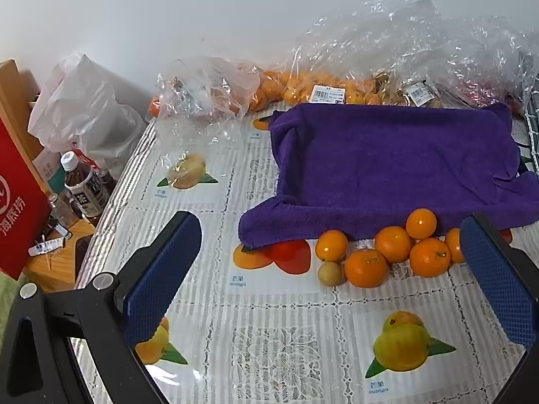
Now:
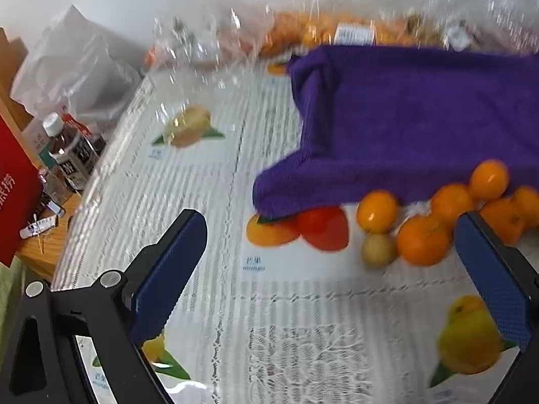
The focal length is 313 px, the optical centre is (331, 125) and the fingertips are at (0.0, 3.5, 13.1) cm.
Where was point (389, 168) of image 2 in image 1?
[344, 212]
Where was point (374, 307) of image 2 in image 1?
[326, 315]
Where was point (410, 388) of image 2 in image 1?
[350, 376]
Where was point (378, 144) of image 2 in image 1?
[339, 191]
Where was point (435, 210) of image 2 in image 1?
[377, 245]
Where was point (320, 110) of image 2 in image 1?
[293, 164]
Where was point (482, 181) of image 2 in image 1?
[414, 224]
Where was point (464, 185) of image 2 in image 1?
[401, 226]
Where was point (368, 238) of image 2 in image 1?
[323, 265]
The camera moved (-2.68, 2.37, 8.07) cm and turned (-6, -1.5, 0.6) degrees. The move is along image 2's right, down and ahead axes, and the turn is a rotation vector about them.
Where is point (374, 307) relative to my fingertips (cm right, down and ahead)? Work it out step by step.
Match in image 1: (326, 315)
Lens distortion: too large to triangulate
Estimated depth ≈ 19.5 cm
Right of the camera ≈ 3.1 cm
Down from the camera ≈ 13.0 cm
From the fingertips = (right, down, depth) − fingertips = (3.1, 13.0, 19.5) − (0.0, 3.5, 13.1) = (3.1, 9.5, 6.4) cm
Is that point where the fingertips would close? no
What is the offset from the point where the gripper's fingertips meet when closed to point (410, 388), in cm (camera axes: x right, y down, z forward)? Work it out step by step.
Match in image 1: (350, 376)
Lens distortion: noticeable, but triangulation still works here
With the camera's turn undone = (350, 376) rotated by (6, 1.5, -0.6) degrees = (359, 326)
Parallax in y = 326 − 388 = -62 px
Pixels from centre = 326 − 125 = 201 px
Depth = (focal length × move down − pixels from centre × move ahead) / parallax = (313 × 2.37 − 201 × 8.07) / (-62) = (741.81 − 1622.07) / (-62) = -880.26 / (-62) = 14.2 cm
Right of the camera ≈ 5.1 cm
Down from the camera ≈ 16.9 cm
From the fingertips = (right, down, depth) − fingertips = (5.1, 16.9, 14.2) − (0.0, 3.5, 13.1) = (5.1, 13.4, 1.1) cm
Is that point where the fingertips would close? no
